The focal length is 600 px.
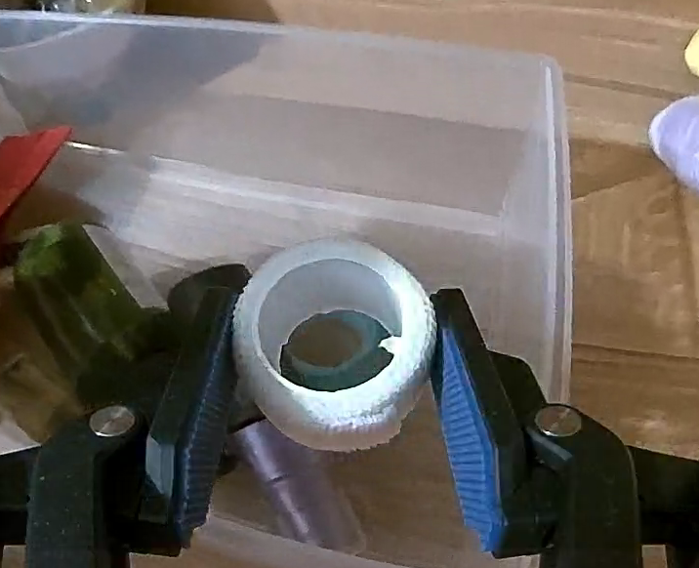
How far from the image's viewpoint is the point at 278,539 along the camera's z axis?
10.1 centimetres

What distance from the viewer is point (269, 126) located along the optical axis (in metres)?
0.23

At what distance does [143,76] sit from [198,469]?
187 millimetres

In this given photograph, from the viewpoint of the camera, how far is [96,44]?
0.21 m

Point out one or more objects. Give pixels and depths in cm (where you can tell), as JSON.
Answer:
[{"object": "white roll", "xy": [335, 356], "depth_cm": 12.9}, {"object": "clear bin", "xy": [535, 195]}]

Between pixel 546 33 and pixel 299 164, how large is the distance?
14.5cm

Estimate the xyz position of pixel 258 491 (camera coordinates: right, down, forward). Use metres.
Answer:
(-0.027, 0.065, 0.178)

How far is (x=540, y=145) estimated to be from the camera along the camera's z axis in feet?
0.57

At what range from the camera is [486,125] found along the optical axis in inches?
7.96

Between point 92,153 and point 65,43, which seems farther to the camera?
point 92,153

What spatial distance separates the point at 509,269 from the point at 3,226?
189mm

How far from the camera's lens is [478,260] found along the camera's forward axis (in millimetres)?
227

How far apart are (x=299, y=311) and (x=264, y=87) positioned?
119mm

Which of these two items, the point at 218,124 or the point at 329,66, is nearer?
the point at 329,66

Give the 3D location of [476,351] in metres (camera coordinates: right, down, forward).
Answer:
(0.020, 0.011, 0.095)

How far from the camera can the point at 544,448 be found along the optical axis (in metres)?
0.08

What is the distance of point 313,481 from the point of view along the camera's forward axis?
159 mm

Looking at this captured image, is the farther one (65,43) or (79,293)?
(65,43)
